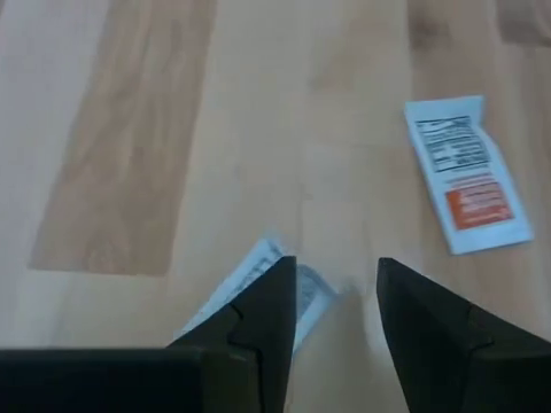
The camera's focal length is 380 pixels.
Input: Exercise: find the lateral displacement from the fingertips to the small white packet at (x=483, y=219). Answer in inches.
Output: right: 2.2 in
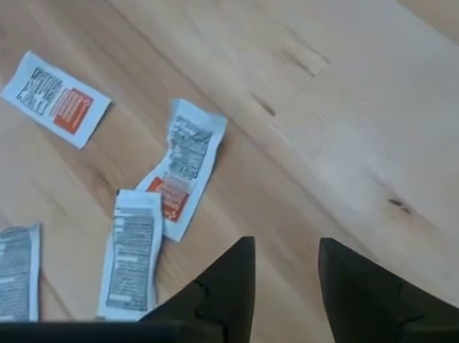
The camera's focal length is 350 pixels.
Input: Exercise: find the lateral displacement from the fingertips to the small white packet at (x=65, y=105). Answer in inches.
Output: left: 4.5 in
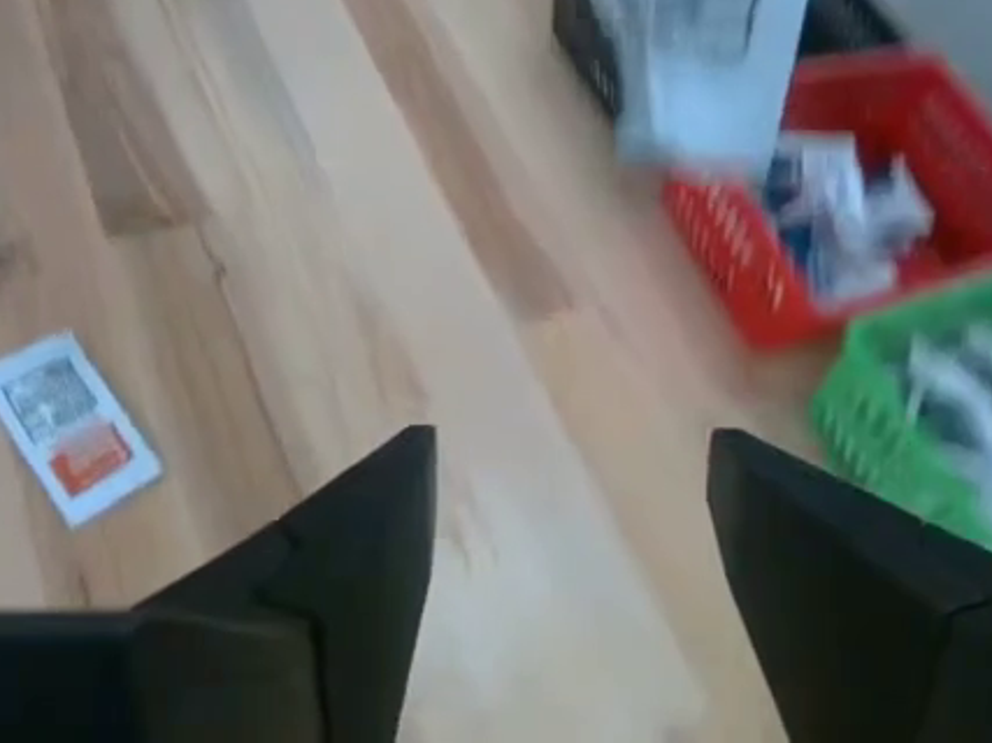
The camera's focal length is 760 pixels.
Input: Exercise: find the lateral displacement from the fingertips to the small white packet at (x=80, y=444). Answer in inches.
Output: left: 5.8 in
